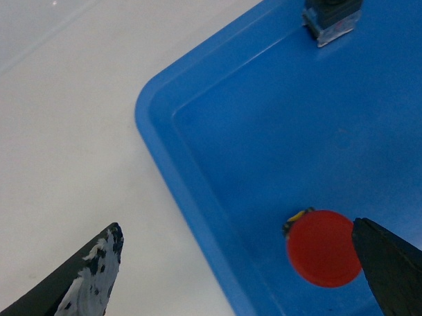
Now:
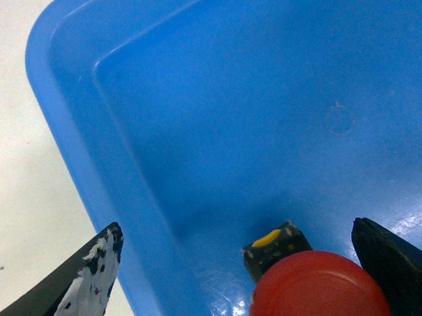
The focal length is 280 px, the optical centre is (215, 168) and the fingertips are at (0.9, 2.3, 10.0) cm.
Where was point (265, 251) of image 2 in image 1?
[295, 223]
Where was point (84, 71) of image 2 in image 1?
[167, 119]
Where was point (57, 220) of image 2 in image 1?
[153, 218]
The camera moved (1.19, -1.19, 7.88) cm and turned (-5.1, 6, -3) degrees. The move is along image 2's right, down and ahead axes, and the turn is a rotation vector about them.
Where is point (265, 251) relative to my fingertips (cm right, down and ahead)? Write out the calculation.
Match in image 1: (295, 223)
Lens distortion: small
Corrected for the turn = (295, 223) rotated by (5.1, -6, 3) degrees = (261, 200)
Disparity in y = 200 - 251 = -51 px
Pixels from centre = 200 - 168 = 32 px
Depth = (focal length · move down - pixels from centre · move ahead) / disparity = (280 · (-1.19) - 32 · 7.88) / (-51) = (-333.2 - 252.16) / (-51) = -585.36 / (-51) = 11.5 cm
Right of the camera = (x - centre x) · depth / focal length = (265 - 215) · 11.5 / 280 = 2.1 cm
Down from the camera = (y - centre y) · depth / focal length = (251 - 168) · 11.5 / 280 = 3.4 cm
From the fingertips = (right, down, depth) - fingertips = (2.1, 3.4, 11.5) - (0.9, 2.3, 10.0) = (1.2, 1.1, 1.5) cm
Between the fingers? no
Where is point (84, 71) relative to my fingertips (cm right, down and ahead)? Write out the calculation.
Match in image 1: (167, 119)
Lens distortion: small
Corrected for the turn = (167, 119) rotated by (5.1, -6, 3) degrees = (138, 88)
Disparity in x = 138 - 84 = 54 px
Pixels from centre = 138 - 215 = -77 px
Depth = (focal length · move right - pixels from centre · move ahead) / disparity = (280 · 1.19 - (-77) · 7.88) / 54 = (333.2 - (-606.76)) / 54 = 939.96 / 54 = 17.4 cm
Right of the camera = (x - centre x) · depth / focal length = (84 - 215) · 17.4 / 280 = -8.1 cm
Down from the camera = (y - centre y) · depth / focal length = (71 - 168) · 17.4 / 280 = -6.0 cm
From the fingertips = (right, down, depth) - fingertips = (-8.1, -6.0, 17.4) - (0.9, 2.3, 10.0) = (-9.0, -8.3, 7.4) cm
Between the fingers? no
